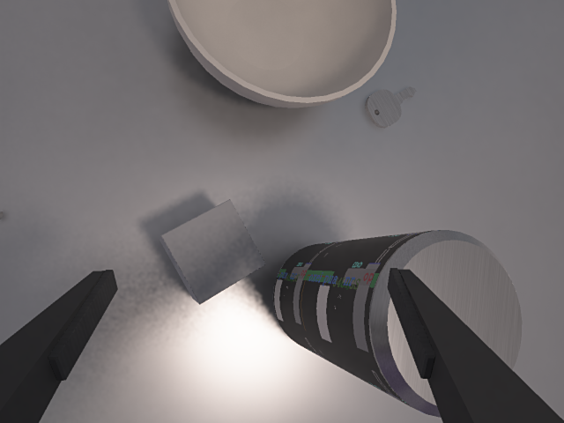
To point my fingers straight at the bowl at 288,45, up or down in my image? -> In the picture, up.
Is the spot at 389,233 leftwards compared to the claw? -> No
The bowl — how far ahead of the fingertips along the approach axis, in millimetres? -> That'd be 185 mm.
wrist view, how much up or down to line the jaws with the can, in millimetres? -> A correction of 19 mm down.
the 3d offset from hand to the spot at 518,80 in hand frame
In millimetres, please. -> Looks like 209 mm right, 20 mm up and 244 mm forward.
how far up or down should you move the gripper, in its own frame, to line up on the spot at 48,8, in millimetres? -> Offset is 75 mm up.
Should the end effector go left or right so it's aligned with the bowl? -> I'd say right.
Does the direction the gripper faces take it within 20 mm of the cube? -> No
